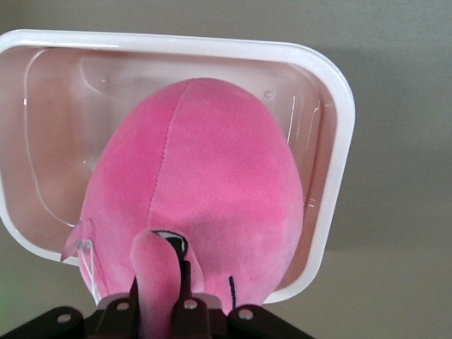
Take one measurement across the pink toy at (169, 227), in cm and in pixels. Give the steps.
True size ≈ 14.4 cm
Edge pixels: (90, 291), (283, 136)
Size in the image = sqrt((283 - 90)^2 + (291 - 136)^2) = 248 px
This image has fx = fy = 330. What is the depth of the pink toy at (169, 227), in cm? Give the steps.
Distance = focal length * true size / size in the image = 330 * 14.4 / 248 = 19.2 cm
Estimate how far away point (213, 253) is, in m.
0.162
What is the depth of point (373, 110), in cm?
36.3
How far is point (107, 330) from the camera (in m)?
0.100
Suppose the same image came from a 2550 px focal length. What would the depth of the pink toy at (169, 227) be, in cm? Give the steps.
Distance = focal length * true size / size in the image = 2550 * 14.4 / 248 = 148.1 cm
